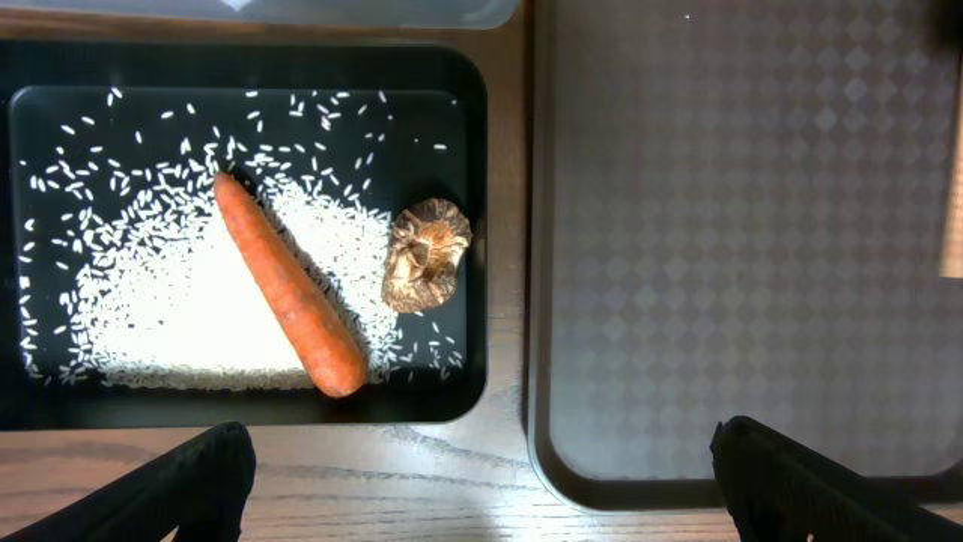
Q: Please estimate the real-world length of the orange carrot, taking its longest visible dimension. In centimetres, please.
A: 13.7 centimetres
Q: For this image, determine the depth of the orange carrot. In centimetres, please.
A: 25.3 centimetres
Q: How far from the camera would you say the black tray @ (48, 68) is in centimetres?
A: 25.2 centimetres
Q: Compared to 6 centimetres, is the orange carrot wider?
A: no
